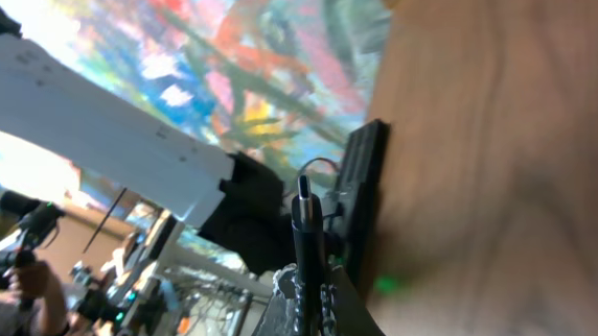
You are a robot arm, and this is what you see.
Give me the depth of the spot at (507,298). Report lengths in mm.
Approx. 221 millimetres.
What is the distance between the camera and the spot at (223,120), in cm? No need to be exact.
Approx. 131 centimetres.
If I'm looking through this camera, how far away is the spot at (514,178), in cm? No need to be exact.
Approx. 26 centimetres.
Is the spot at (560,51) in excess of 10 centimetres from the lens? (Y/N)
Y.
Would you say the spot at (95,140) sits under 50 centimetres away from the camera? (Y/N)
Y.
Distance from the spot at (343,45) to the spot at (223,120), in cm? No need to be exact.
Approx. 63 centimetres.
